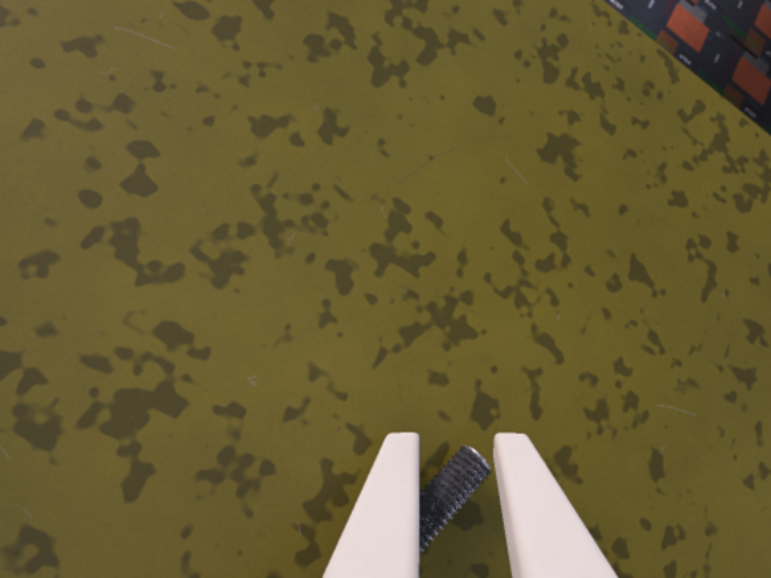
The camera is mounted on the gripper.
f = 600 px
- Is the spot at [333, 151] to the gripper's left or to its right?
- left
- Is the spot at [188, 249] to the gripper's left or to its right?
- left
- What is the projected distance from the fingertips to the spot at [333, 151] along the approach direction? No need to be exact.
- about 2 in
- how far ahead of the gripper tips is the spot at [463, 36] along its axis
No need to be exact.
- about 3 in
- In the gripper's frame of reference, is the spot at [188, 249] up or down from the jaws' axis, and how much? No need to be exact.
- up: 2 in
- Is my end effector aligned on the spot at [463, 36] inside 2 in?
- nope
